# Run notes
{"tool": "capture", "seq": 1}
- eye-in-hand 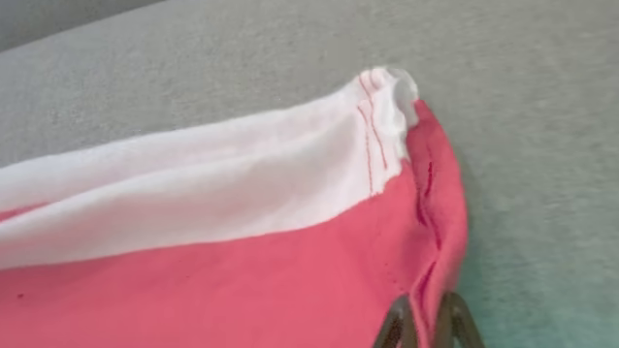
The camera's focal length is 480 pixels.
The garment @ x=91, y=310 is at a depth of 6.6 inches.
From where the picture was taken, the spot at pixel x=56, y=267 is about 7.3 inches away.
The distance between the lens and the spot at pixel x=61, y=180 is 7.8 inches.
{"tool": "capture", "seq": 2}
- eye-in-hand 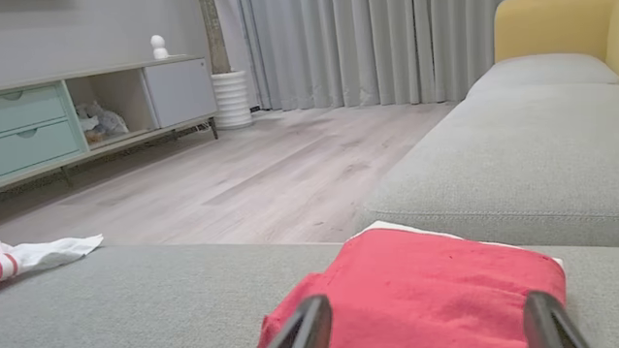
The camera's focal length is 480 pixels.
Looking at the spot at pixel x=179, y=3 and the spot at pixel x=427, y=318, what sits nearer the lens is the spot at pixel x=427, y=318.
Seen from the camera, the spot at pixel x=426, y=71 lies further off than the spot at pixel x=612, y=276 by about 133.4 inches.
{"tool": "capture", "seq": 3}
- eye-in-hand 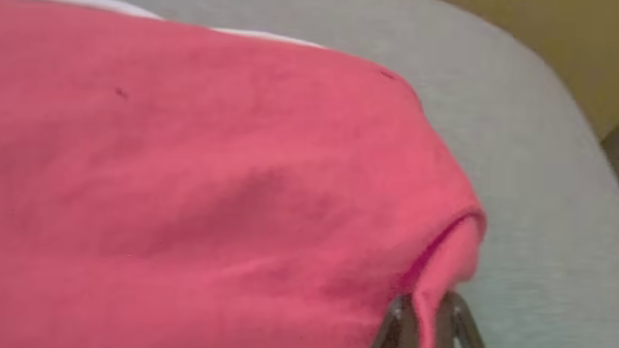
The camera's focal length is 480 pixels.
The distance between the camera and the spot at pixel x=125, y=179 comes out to 6.2 inches.
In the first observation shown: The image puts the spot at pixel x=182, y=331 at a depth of 5.8 inches.
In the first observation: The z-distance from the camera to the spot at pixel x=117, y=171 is 7.6 inches.
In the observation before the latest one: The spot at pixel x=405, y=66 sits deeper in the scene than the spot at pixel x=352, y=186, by 71.3 inches.
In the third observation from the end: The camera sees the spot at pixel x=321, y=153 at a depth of 6.6 inches.
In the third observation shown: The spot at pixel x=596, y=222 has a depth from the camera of 7.6 inches.
